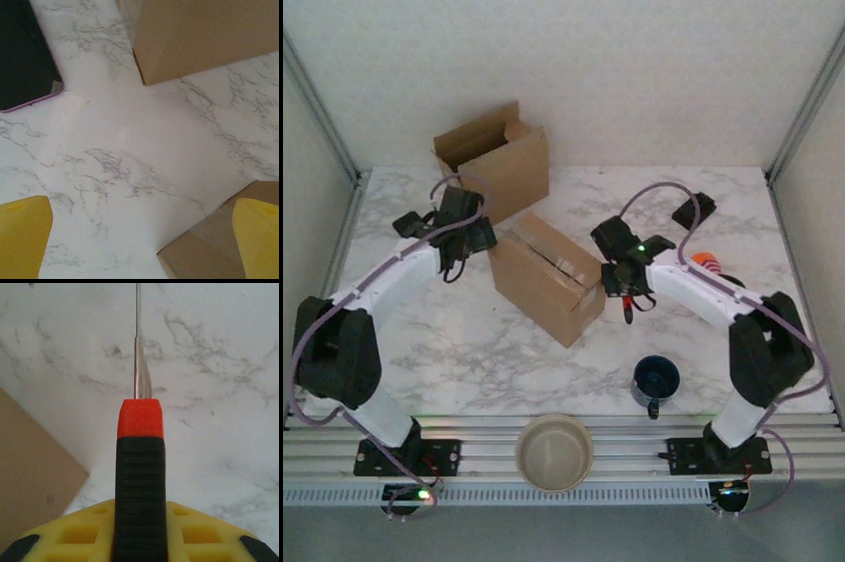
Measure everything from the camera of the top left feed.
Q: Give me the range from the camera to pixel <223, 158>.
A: Approx. 24.5 cm
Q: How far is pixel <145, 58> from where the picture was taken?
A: Approx. 21.5 cm
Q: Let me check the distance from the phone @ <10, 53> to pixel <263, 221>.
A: Approx. 25.4 cm
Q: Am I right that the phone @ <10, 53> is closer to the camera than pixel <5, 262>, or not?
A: No
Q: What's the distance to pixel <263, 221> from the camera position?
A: Approx. 7.3 cm
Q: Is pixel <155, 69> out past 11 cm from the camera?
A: Yes
